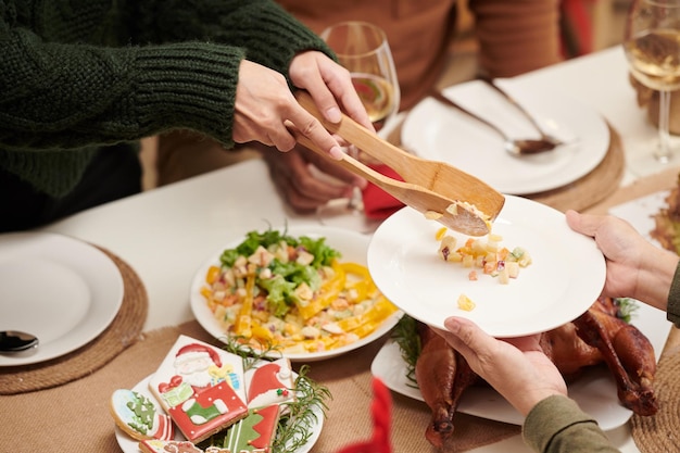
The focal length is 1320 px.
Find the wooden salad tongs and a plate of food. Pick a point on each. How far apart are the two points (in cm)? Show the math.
Wooden salad tongs: at (417, 175), depth ~ 138.7 cm
Plate of food: at (499, 410), depth ~ 134.0 cm
Gap across the image ~ 25.3 cm
Depth gap = 138.7 - 134.0 = 4.7 cm
Distance = sqrt(gap across the image**2 + depth gap**2) = sqrt(25.3**2 + 4.7**2) = 25.7 cm
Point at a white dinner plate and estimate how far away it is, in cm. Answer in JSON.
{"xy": [494, 300], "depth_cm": 131.7}
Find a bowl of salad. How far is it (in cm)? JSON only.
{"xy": [292, 292], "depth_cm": 145.6}
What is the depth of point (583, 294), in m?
1.292
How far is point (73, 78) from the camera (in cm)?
139.1
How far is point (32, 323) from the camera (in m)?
1.495
